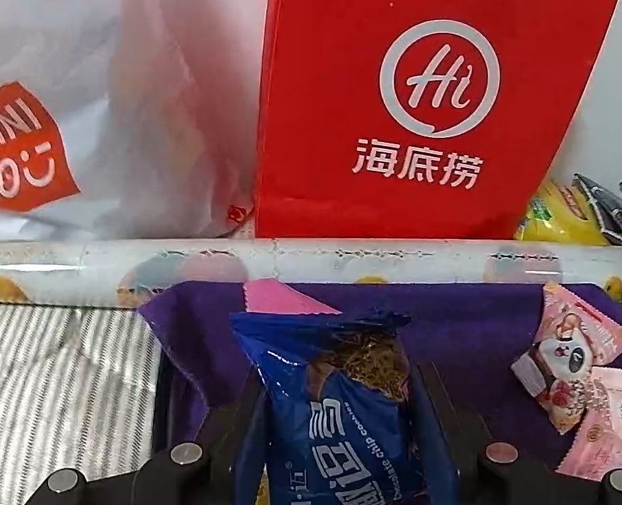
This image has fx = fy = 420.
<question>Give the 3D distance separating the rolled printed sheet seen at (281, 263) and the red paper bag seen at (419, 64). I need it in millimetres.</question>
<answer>154 mm</answer>
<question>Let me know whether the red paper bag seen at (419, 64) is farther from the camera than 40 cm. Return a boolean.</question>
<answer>false</answer>
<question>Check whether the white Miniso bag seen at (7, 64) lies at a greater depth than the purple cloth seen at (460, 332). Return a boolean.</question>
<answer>false</answer>
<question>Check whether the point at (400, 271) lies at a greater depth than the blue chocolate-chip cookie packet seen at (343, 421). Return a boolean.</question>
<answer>true</answer>
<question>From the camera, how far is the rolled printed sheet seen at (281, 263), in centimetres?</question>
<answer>25.8 cm</answer>
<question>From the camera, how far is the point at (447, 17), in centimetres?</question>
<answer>22.3 cm</answer>
